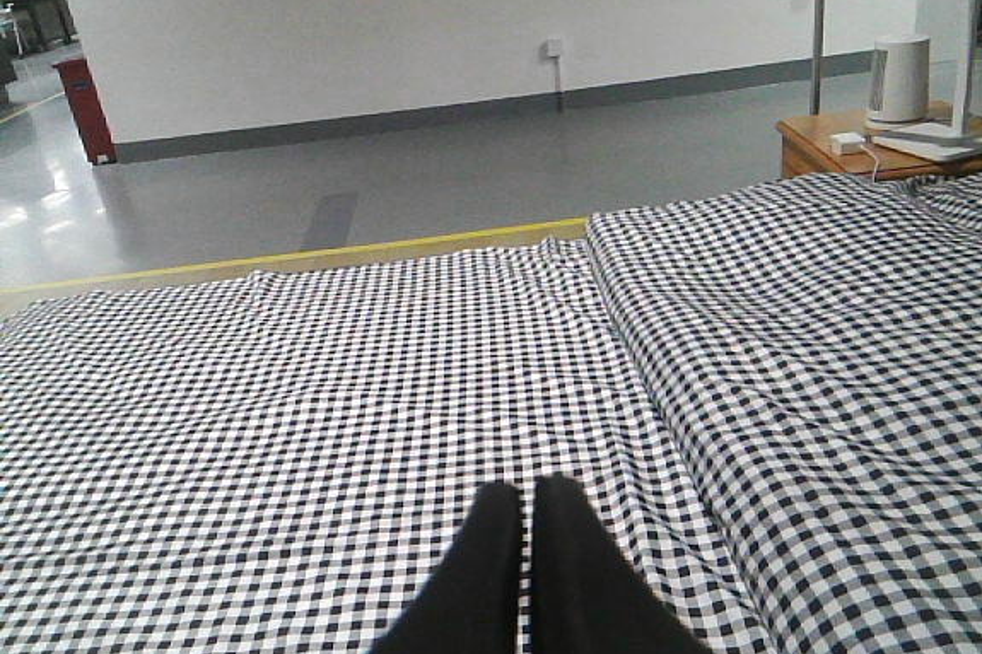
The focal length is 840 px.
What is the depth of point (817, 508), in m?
0.674
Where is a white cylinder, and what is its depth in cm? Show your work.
Location: (900, 57)
Edge pixels: (898, 36), (898, 123)
Apparent span = 123 − 36 = 87 px
Actual span ≈ 18.3 cm
Depth = focal length × actual span ÷ apparent span = 840 × 18.3 ÷ 87 = 176.7 cm
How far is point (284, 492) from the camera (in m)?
0.903
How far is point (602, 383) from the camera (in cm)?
104.1
